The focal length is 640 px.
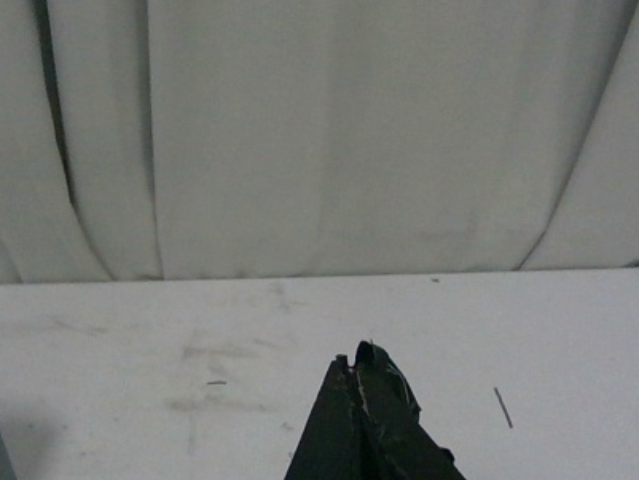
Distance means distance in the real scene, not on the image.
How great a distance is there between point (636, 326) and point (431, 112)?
0.264m

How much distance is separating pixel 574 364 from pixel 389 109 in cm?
25.3

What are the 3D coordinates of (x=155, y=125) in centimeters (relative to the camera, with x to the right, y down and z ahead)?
(-12.4, -8.6, 46.8)

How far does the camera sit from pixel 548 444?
1.490 ft

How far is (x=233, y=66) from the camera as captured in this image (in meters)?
0.453

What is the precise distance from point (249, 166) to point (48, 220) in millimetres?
178

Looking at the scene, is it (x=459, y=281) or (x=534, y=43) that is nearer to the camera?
(x=534, y=43)

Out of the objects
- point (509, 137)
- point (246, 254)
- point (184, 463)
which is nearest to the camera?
point (184, 463)

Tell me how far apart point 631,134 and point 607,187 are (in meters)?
0.053

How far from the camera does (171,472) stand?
415 millimetres

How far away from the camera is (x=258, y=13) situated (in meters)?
0.433

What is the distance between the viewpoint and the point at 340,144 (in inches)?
19.94

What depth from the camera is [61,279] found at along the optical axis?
1.899ft

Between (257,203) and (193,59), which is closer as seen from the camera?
(193,59)

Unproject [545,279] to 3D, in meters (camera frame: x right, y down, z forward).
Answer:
(0.215, 0.038, 0.622)

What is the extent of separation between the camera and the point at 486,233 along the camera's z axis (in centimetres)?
58.7

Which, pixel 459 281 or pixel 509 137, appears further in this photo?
pixel 459 281

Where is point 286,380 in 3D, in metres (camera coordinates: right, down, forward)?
(-0.026, 0.109, 0.493)

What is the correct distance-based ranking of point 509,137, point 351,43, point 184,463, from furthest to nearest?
point 509,137 → point 351,43 → point 184,463

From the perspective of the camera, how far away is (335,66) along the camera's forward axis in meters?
0.465

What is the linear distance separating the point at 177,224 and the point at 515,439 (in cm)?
31.3

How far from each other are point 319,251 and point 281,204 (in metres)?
0.067

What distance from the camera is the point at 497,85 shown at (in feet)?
1.605
